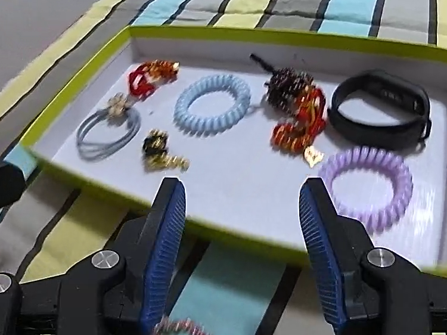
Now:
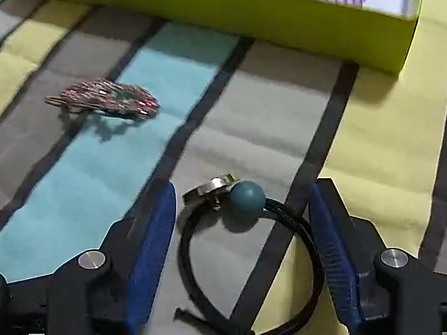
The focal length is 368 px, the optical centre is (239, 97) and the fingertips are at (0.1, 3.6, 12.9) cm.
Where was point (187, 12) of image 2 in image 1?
[229, 240]
